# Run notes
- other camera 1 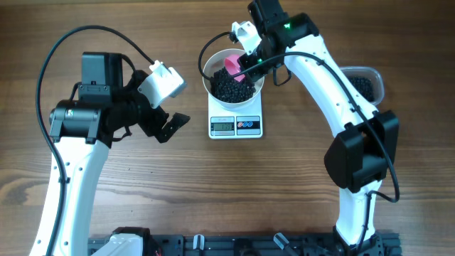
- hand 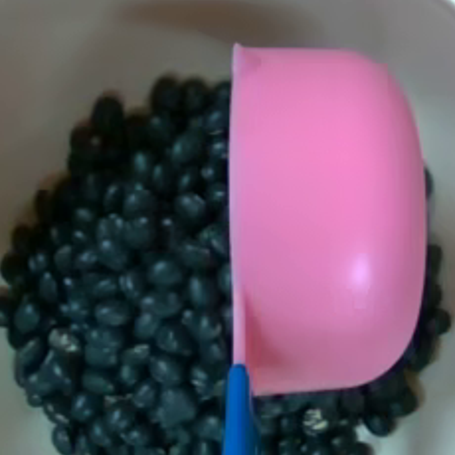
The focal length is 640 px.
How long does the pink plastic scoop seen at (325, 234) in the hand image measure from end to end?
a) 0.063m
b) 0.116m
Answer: a)
